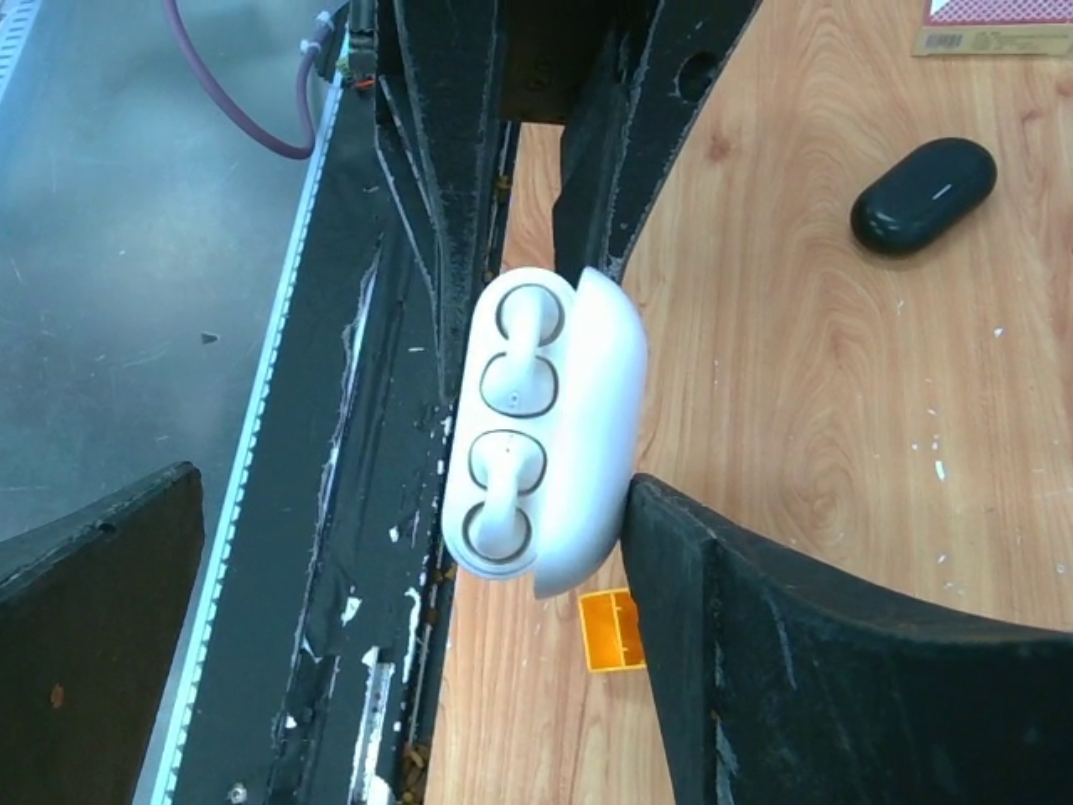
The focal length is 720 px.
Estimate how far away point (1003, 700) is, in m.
0.050
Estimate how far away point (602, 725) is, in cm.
31.7
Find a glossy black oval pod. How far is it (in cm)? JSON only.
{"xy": [936, 183], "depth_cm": 32.6}
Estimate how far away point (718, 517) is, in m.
0.112
